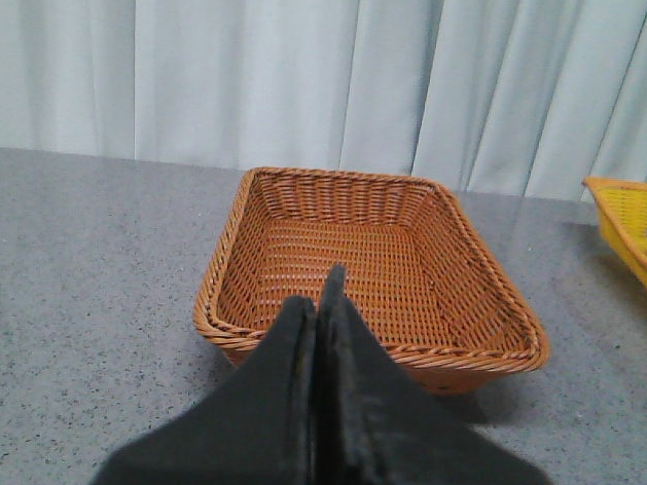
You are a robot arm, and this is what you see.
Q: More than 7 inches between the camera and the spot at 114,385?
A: yes
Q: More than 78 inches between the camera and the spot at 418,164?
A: no
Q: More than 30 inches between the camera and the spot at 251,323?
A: no
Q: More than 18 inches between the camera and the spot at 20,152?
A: yes
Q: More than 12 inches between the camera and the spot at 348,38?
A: yes
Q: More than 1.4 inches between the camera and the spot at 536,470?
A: yes
